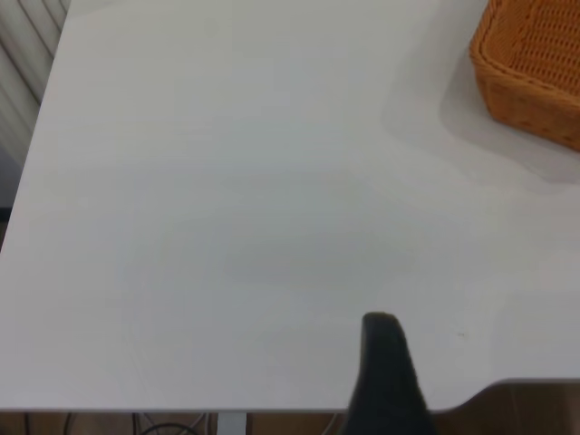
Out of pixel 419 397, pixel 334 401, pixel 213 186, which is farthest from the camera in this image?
pixel 213 186

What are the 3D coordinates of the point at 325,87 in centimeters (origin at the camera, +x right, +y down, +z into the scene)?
(3.2, -14.7, 59.8)

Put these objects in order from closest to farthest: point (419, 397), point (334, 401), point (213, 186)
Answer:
point (419, 397)
point (334, 401)
point (213, 186)

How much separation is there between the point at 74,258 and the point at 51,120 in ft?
0.549

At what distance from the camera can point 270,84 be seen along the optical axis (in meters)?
0.602

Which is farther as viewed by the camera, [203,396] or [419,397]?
[203,396]

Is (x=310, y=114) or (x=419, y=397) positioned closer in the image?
(x=419, y=397)

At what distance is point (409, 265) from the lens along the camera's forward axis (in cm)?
50.0

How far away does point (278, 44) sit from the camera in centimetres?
62.8

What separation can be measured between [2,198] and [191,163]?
2.280 feet

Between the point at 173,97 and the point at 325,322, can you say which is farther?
the point at 173,97

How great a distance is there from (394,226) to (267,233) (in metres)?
0.119

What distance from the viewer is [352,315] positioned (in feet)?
1.578

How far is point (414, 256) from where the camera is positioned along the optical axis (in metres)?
0.504

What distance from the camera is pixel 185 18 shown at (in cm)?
64.9

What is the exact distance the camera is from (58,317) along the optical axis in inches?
19.25

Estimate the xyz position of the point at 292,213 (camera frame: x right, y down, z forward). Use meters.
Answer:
(-0.004, -0.010, 0.529)

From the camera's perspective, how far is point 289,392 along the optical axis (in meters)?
0.453

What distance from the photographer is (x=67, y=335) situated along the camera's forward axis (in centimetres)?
48.1

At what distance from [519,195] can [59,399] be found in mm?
445

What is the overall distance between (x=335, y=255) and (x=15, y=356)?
0.288 metres

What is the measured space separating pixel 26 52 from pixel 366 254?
1.745 ft

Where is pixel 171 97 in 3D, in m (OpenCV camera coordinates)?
(-0.133, -0.136, 0.598)
